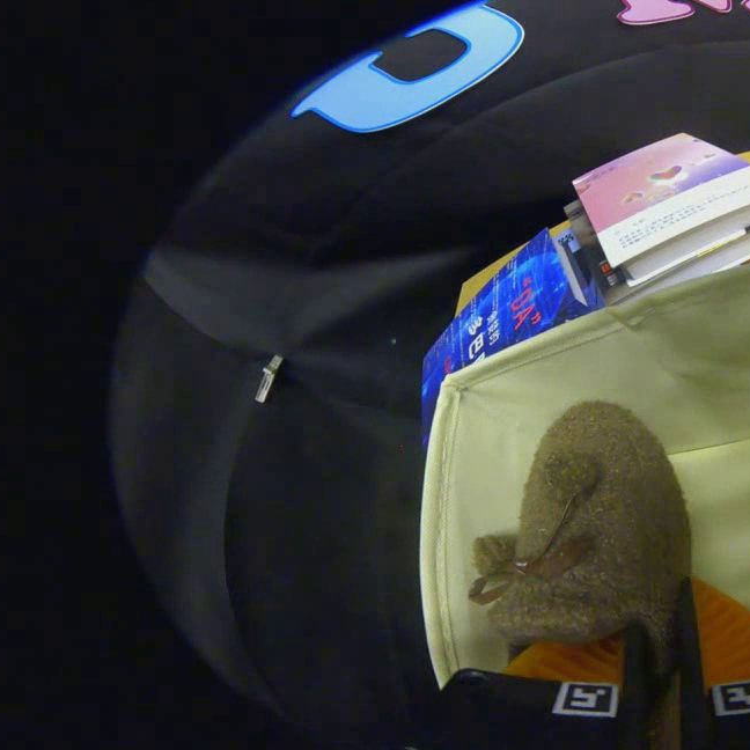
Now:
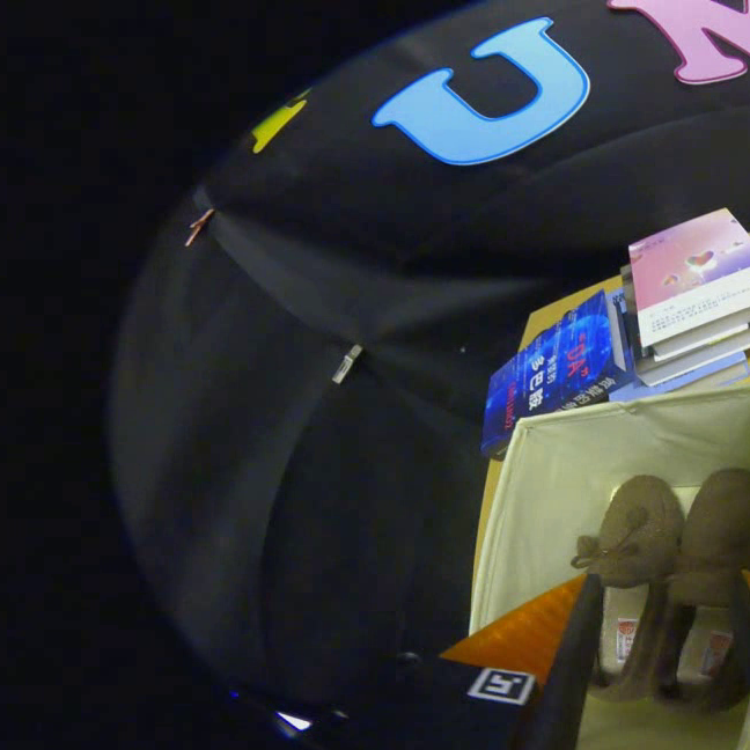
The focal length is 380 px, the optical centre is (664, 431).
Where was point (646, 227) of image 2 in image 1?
[590, 165]
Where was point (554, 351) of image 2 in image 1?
[494, 306]
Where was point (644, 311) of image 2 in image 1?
[606, 231]
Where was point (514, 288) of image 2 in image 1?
[441, 261]
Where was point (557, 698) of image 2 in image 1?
on the gripper
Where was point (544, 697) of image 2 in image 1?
on the gripper
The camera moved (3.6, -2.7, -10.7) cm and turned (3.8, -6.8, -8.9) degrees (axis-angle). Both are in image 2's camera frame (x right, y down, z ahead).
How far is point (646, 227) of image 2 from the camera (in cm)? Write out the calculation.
Match in image 1: (590, 165)
Lens distortion: too large to triangulate
Depth ≈ 58.5 cm
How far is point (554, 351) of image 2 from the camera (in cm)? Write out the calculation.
Match in image 1: (494, 306)
Lens distortion: too large to triangulate
Depth ≈ 51.7 cm
